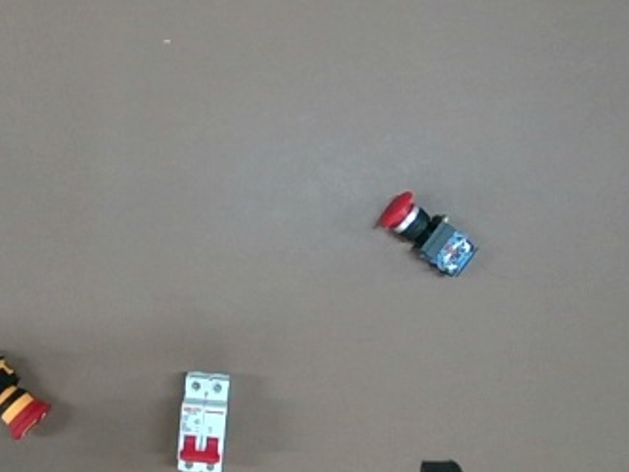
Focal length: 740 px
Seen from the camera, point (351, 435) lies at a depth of 648 millimeters.
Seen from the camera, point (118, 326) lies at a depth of 629 millimeters.
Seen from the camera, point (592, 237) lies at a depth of 671 millimeters.
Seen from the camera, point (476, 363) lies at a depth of 659 millimeters.
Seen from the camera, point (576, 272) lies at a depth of 669 millimeters.
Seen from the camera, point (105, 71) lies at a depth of 629 millimeters.
